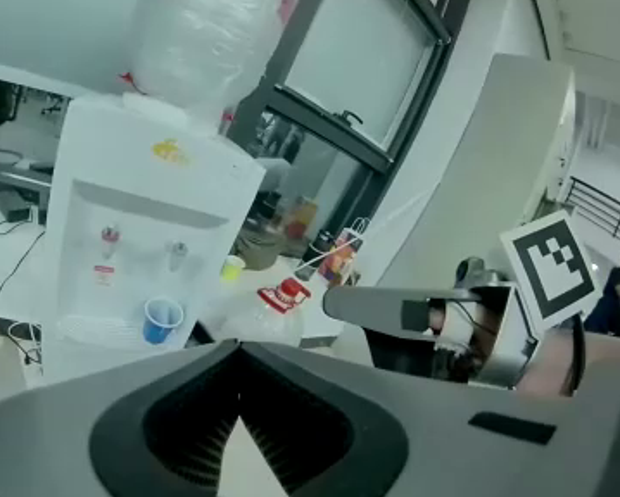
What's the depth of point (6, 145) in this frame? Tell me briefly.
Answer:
Approximately 572 mm.
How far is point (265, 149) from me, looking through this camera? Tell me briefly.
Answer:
Roughly 1156 mm.
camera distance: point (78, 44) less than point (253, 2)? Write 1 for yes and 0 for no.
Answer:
0
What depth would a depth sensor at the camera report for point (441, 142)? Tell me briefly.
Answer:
1328 mm, roughly.
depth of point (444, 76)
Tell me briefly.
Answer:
Estimated at 1319 mm.
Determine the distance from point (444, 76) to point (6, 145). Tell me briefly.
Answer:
Straight line: 2286 mm.
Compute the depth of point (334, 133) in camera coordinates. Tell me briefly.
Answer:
It's 1153 mm away.
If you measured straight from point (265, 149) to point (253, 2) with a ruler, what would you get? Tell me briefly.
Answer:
roughly 902 mm
